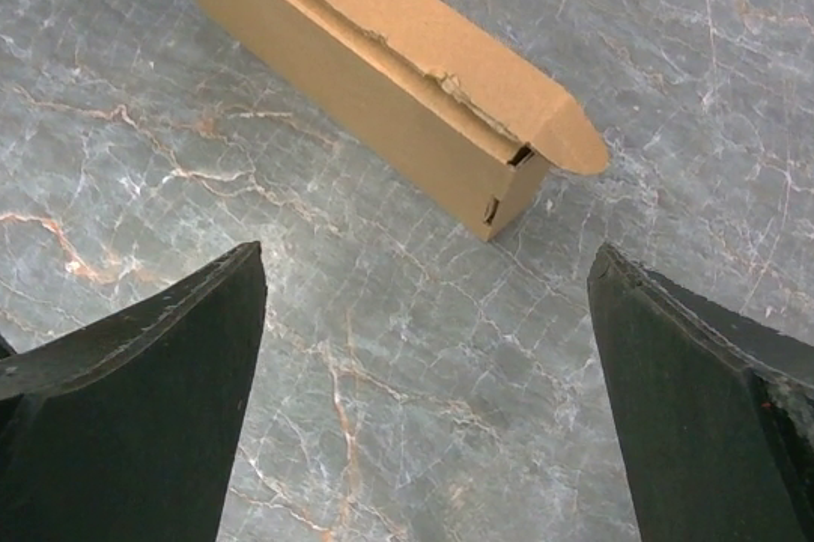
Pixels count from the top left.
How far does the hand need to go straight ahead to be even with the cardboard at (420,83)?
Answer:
7.4 cm
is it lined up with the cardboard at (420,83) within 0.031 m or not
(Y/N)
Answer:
Y
